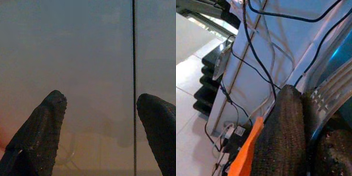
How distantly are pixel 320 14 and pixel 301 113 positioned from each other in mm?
466

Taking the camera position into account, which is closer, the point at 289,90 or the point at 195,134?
the point at 289,90

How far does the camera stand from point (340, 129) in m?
0.061

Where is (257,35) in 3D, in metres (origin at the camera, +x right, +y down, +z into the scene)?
(-0.018, -0.155, 0.571)

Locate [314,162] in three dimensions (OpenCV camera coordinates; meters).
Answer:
(0.016, 0.024, 0.061)

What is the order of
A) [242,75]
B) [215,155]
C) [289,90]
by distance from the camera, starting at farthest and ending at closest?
1. [215,155]
2. [242,75]
3. [289,90]

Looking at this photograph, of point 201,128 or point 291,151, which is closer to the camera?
point 291,151

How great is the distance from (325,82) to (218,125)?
0.932m

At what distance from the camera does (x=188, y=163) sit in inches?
36.62

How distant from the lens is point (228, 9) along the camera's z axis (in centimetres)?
60.7

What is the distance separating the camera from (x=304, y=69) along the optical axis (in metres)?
0.576

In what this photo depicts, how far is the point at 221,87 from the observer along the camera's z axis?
28.49 inches

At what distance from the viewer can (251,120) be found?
0.826 meters

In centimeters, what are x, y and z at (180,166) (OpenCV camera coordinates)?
(-36.3, 34.2, 91.7)

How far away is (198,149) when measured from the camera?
97.3 centimetres

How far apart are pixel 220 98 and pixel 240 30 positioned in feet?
1.096

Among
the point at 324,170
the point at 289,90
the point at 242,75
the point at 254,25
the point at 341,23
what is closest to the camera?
the point at 324,170

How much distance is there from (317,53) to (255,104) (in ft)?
1.095

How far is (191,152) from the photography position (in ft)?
3.146

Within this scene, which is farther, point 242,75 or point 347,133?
point 242,75

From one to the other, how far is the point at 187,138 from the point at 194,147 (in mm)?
55

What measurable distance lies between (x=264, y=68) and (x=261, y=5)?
165 millimetres

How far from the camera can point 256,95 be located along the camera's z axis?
2.389 ft
